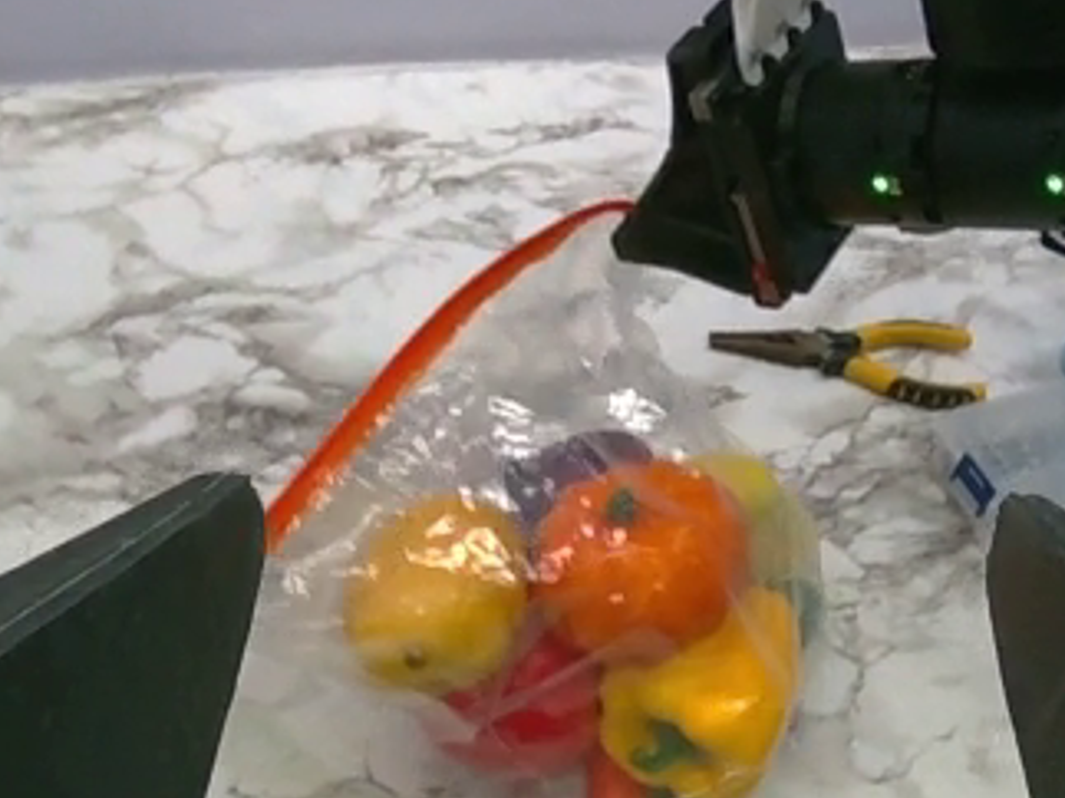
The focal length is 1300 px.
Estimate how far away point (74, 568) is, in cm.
11.0
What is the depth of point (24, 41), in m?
0.78
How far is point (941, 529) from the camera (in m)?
0.68
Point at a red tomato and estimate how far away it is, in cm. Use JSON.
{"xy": [532, 720], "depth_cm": 48.0}
